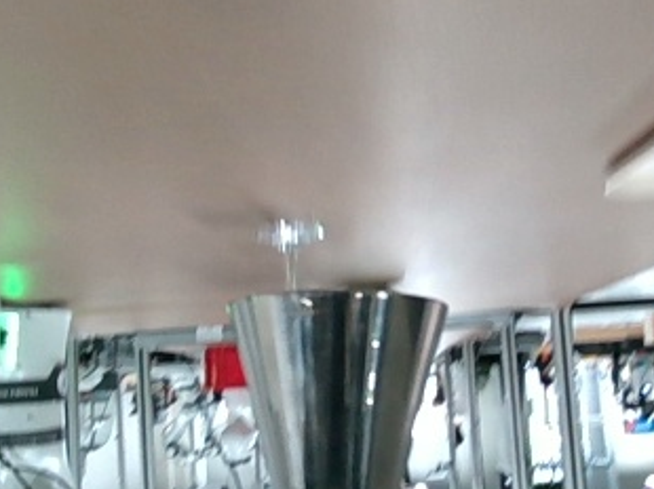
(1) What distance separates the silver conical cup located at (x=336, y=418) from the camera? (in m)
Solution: The depth is 0.138 metres.
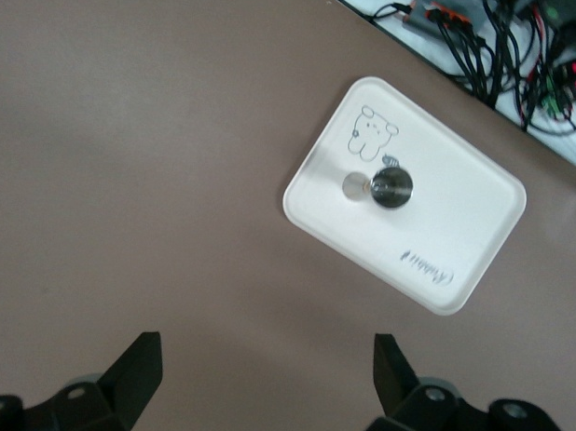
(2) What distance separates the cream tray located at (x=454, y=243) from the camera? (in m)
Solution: The depth is 0.516 metres.
